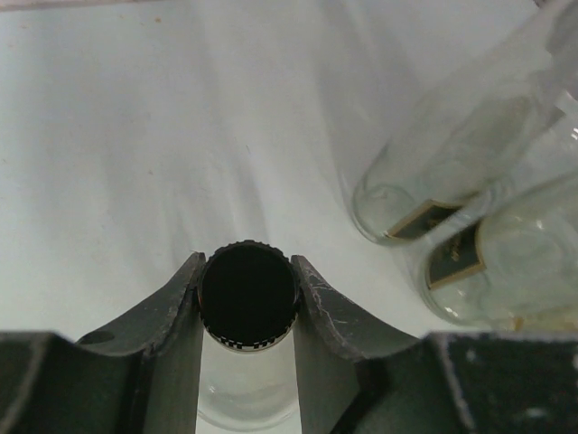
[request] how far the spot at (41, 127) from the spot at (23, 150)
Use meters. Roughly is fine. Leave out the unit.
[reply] 0.03
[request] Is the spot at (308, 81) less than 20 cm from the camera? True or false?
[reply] False.
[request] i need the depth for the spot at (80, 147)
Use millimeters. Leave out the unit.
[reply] 382
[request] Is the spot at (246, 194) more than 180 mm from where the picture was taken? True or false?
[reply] True.
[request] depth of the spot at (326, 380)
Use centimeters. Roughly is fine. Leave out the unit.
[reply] 7
